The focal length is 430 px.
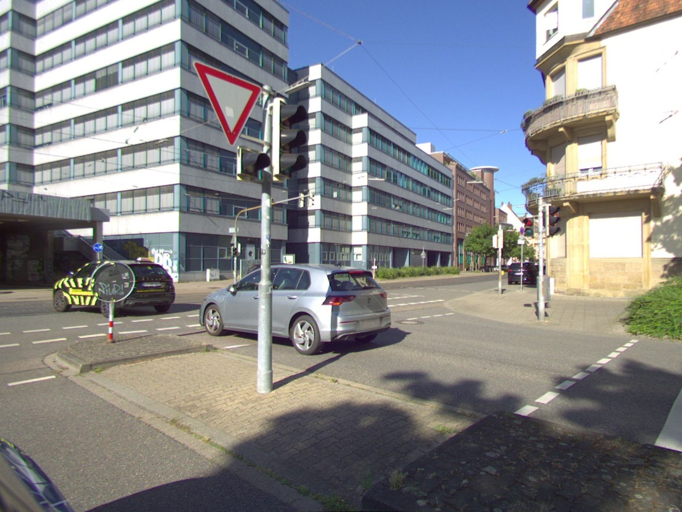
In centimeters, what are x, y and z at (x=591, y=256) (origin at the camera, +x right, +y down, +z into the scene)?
(1102, 1, 1815)

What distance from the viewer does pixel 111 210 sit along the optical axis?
129 ft

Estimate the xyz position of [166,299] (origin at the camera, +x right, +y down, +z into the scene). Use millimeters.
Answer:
(-4869, 1175, 12193)

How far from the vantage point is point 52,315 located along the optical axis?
12842 millimetres

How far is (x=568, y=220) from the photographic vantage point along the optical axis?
18.8 meters

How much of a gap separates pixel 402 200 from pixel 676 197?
4977cm

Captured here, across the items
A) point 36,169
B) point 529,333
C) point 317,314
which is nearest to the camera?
point 317,314

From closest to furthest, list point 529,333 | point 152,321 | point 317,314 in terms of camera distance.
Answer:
point 317,314
point 529,333
point 152,321

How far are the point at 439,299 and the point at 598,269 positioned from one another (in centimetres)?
688

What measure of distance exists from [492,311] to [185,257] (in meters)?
27.5

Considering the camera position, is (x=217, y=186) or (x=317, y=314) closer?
(x=317, y=314)

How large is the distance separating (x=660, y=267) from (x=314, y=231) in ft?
123

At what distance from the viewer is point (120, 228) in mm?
38361

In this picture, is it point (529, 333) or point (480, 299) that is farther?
point (480, 299)

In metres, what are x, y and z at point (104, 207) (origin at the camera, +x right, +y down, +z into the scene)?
(-18.28, -3.69, 33.91)

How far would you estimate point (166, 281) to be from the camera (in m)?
12.1

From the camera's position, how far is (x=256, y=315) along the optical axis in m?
7.81

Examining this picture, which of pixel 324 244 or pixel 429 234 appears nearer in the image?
pixel 324 244

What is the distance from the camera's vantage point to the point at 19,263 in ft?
138

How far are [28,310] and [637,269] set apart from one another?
22261 millimetres

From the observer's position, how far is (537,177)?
62.9 feet

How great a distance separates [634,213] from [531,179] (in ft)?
14.3

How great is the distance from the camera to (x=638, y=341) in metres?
8.64
